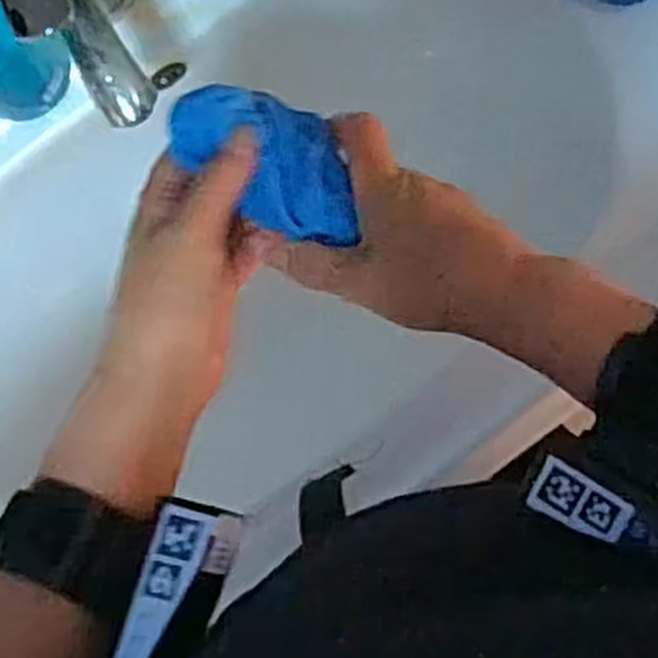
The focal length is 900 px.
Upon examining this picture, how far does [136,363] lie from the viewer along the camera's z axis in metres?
0.394

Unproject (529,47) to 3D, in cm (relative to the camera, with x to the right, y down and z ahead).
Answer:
(13.7, -19.3, 59.0)

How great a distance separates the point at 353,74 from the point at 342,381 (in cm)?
21.7

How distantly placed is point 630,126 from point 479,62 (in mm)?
113

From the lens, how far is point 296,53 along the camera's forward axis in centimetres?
61.2

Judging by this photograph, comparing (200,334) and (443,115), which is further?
(443,115)

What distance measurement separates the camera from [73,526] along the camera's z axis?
0.376 metres

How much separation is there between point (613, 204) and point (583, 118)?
0.062 metres

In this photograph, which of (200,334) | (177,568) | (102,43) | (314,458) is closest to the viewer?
(177,568)

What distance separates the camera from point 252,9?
1.973ft

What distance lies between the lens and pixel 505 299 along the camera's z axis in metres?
0.369

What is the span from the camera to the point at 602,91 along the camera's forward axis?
1.890ft

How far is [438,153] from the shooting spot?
24.36 inches

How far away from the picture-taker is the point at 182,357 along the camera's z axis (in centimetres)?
39.9

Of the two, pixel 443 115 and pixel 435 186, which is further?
pixel 443 115

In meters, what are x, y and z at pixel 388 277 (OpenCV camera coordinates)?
(0.027, -0.023, 0.394)

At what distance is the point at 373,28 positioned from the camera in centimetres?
60.9

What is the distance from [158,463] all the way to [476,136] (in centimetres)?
33.7

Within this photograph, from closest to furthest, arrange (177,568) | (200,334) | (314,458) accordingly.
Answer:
(177,568) → (200,334) → (314,458)

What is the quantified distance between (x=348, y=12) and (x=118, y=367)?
33.3 centimetres

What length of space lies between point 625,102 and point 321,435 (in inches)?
11.51

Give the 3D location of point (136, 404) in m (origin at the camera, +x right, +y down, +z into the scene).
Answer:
(-0.079, 0.030, 0.391)
